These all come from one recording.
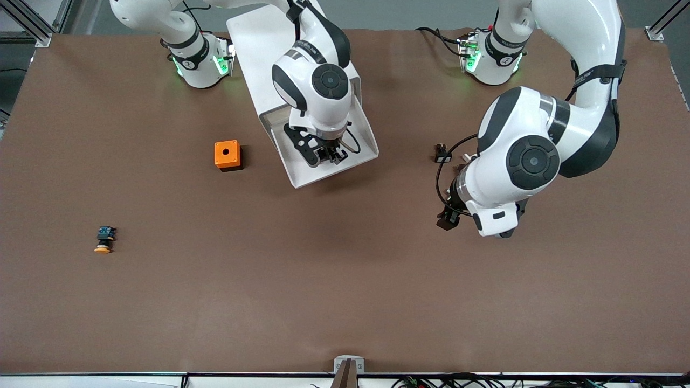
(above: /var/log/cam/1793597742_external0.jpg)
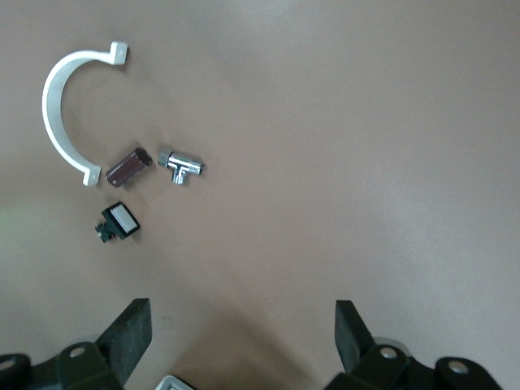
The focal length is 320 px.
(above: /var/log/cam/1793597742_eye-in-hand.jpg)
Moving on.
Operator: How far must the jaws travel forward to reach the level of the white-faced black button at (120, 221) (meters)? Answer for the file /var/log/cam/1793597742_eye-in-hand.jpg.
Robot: 0.286
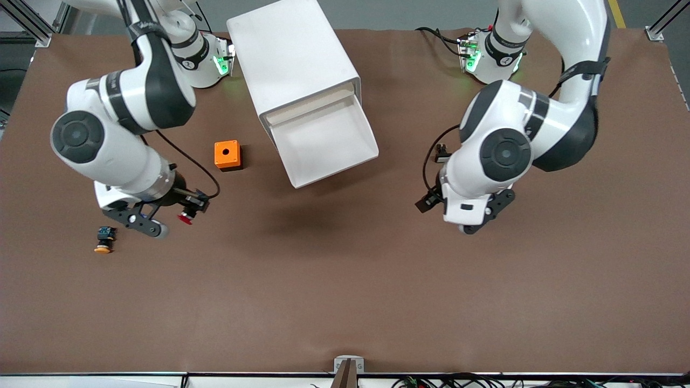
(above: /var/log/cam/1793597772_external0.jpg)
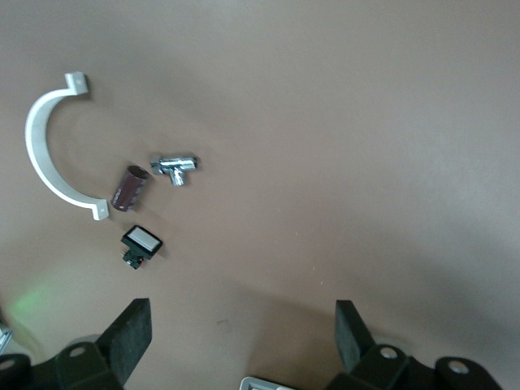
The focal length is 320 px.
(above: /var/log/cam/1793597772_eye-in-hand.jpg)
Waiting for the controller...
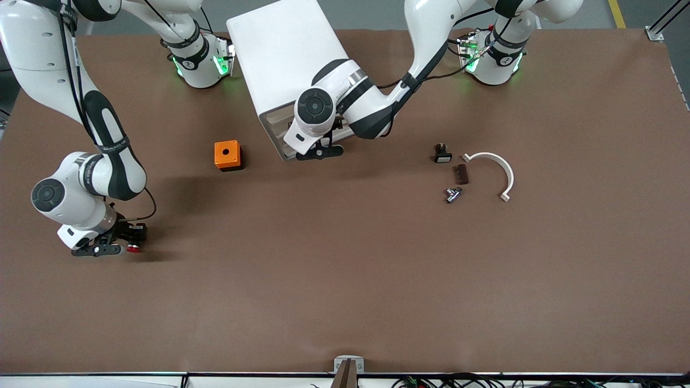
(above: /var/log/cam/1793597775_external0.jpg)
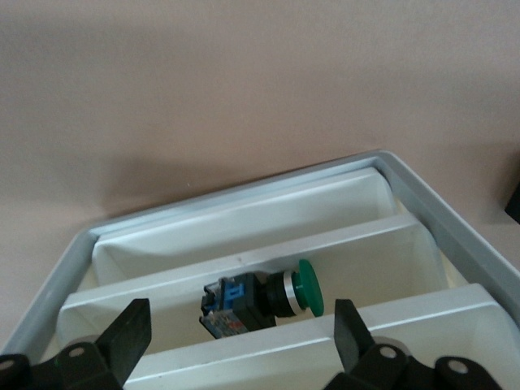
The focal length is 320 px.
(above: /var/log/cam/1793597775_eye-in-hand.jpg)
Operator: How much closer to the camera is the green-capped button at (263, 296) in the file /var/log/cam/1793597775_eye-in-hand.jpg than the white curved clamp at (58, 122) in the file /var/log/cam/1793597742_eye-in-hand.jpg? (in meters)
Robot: 0.242
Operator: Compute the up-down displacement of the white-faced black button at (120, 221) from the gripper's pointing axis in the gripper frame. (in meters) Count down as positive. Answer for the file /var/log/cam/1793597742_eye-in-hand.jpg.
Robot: -0.004
